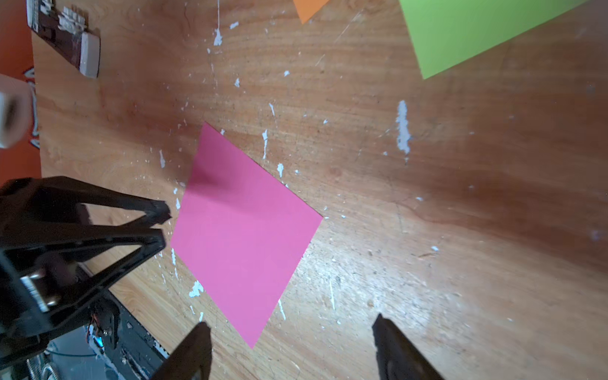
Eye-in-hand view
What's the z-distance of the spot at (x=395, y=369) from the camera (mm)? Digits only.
79
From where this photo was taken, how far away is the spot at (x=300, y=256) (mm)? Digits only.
193
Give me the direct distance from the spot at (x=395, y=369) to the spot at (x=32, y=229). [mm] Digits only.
209
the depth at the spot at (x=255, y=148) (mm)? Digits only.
206
